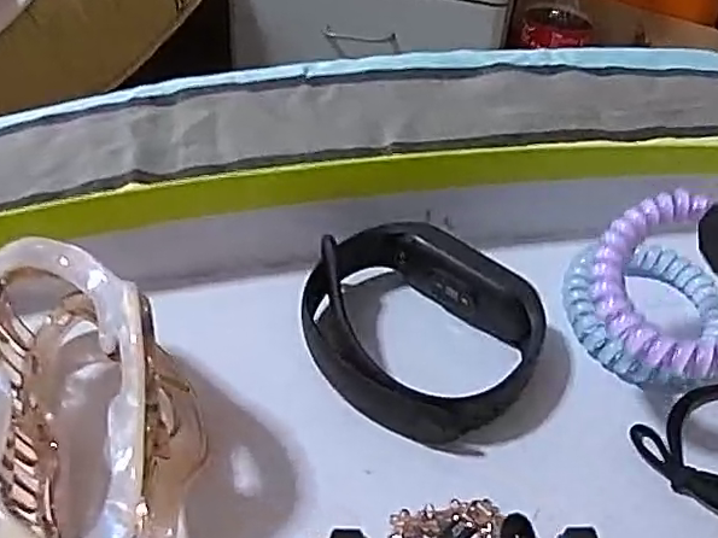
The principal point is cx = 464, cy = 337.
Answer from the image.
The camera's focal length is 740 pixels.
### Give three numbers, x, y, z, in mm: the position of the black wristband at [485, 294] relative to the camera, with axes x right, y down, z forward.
[7, -17, 195]

